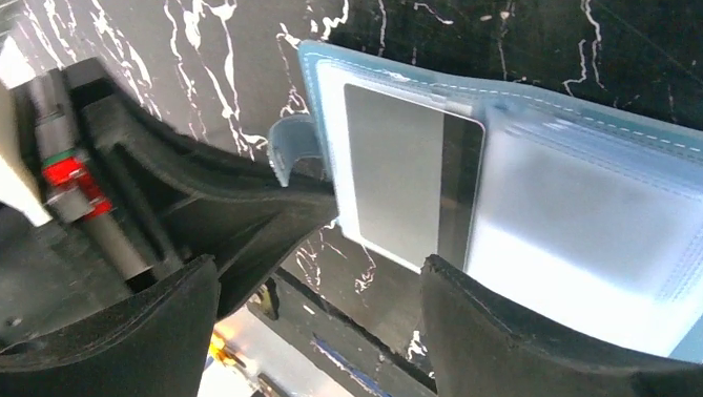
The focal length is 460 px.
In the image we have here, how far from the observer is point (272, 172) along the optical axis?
0.193 m

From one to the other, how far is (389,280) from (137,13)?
21.0 centimetres

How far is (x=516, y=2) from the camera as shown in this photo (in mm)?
122

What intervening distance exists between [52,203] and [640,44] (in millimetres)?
148

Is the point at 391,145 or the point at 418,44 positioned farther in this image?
the point at 391,145

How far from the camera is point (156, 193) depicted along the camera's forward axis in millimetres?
143

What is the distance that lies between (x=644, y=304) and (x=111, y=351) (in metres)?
0.142

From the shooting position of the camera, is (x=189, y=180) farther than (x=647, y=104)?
Yes

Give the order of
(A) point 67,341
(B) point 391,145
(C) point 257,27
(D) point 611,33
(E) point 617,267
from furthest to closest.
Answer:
(C) point 257,27
(B) point 391,145
(E) point 617,267
(D) point 611,33
(A) point 67,341

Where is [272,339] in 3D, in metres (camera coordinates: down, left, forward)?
(0.160, 0.089, 0.508)

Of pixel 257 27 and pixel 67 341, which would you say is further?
pixel 257 27

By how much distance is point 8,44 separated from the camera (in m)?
0.487

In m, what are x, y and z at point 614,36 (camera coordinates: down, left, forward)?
(-0.039, -0.063, 0.113)

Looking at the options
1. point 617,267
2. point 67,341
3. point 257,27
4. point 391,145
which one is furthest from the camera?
point 257,27

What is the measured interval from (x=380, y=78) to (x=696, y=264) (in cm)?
10.5

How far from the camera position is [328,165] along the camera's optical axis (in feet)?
0.675

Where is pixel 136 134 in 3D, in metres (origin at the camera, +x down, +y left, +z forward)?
(-0.018, 0.061, 0.124)

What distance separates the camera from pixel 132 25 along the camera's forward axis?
0.876 ft

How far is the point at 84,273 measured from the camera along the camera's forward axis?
127 mm

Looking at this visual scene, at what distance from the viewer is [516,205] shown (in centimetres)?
14.7

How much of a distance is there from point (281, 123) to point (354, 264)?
0.104 metres

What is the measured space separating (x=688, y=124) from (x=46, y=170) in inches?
6.24

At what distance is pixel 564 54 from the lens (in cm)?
12.2
